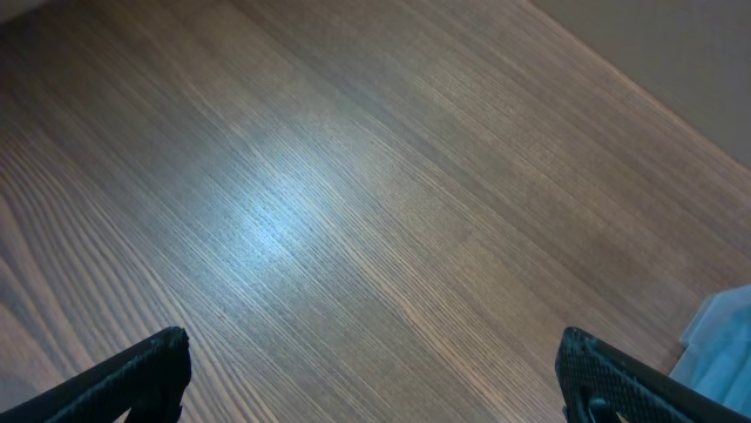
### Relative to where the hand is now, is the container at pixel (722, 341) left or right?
Right.

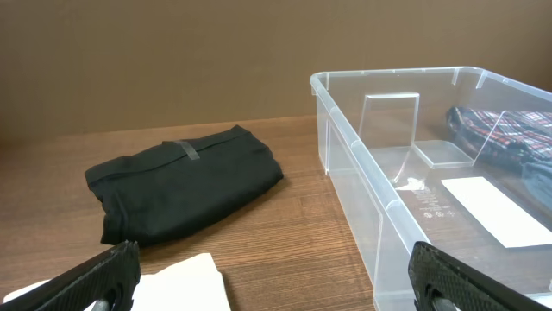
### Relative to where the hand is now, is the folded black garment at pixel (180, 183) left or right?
Left.

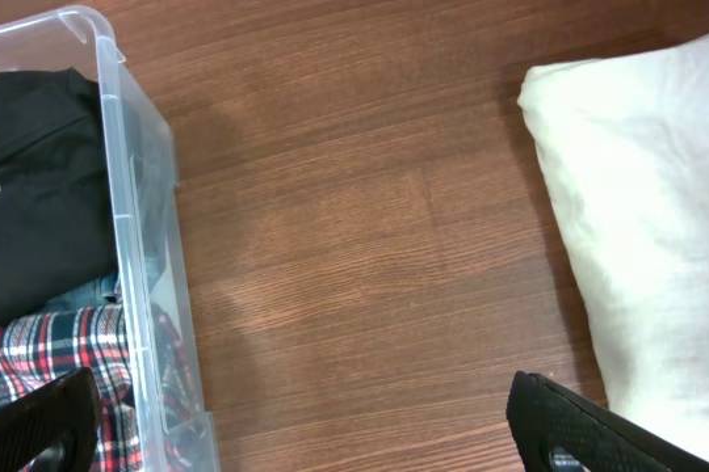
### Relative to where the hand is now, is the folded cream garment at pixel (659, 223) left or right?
Right.

